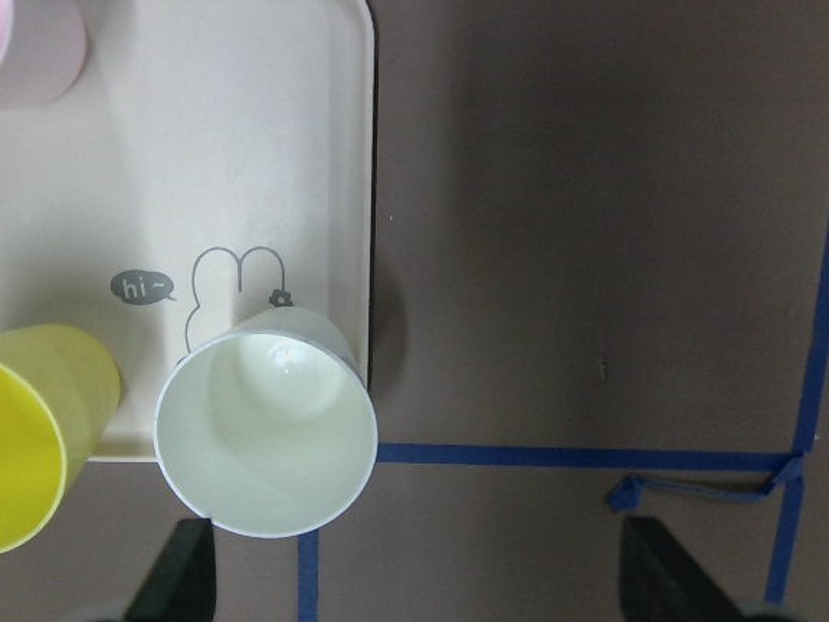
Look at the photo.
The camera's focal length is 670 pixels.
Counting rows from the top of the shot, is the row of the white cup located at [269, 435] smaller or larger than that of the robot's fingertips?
smaller
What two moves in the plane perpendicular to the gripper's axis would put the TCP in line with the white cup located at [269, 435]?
left 2.3 inches, down 0.9 inches
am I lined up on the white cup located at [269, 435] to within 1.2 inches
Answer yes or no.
no
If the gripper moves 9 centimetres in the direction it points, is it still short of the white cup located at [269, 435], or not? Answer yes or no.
yes
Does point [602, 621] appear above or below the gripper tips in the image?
below
